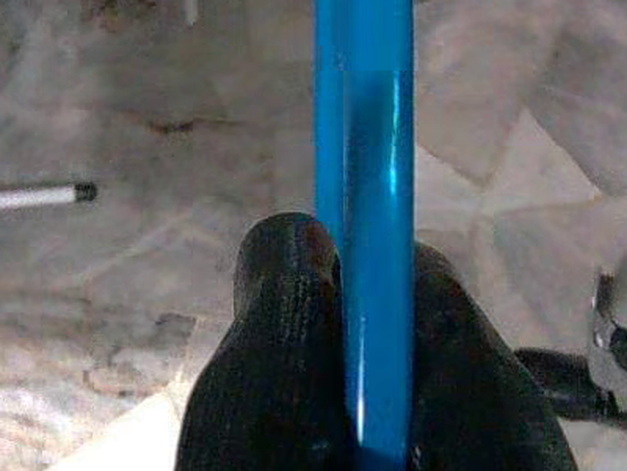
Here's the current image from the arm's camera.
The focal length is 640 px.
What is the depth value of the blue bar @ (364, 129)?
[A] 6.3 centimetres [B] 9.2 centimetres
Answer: [A]
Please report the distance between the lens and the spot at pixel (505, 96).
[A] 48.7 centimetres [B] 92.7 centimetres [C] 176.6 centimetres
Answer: [B]
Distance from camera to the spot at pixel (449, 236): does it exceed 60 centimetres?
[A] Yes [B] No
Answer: [A]
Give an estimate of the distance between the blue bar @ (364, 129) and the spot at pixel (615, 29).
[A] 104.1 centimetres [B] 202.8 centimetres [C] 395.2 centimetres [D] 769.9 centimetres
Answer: [A]
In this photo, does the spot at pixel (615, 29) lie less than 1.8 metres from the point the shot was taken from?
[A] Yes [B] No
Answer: [A]
